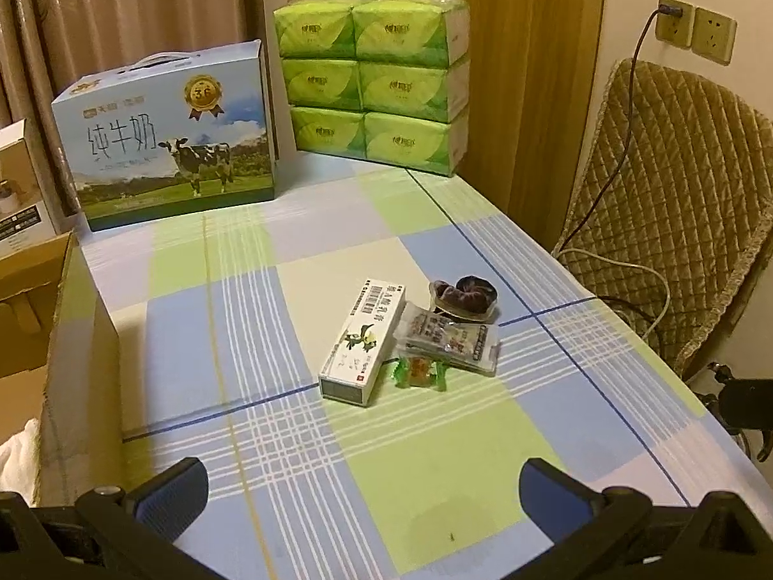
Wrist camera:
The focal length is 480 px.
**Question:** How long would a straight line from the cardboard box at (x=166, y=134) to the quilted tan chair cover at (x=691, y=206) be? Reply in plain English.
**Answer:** The distance from the cardboard box at (x=166, y=134) to the quilted tan chair cover at (x=691, y=206) is 83.4 cm.

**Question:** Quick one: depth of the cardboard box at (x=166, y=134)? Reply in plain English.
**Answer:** The cardboard box at (x=166, y=134) appears at a camera distance of 51.8 cm.

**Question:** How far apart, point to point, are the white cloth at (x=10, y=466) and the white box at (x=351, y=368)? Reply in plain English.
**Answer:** A string stretched from the white cloth at (x=10, y=466) to the white box at (x=351, y=368) would measure 26.8 cm.

